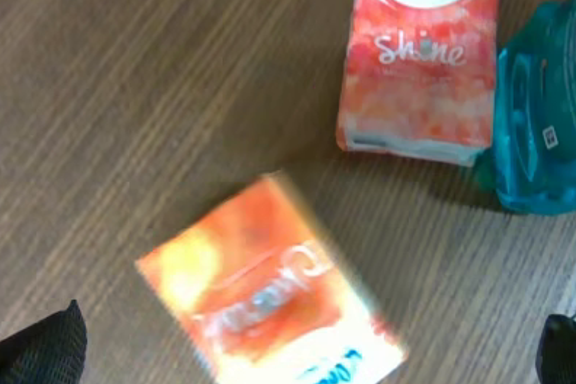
Tell me the horizontal and vertical moves to align the end effector with the packet near x=421, y=64. (Unit: mm) -> 38 mm right and 34 mm up, then it's aligned.
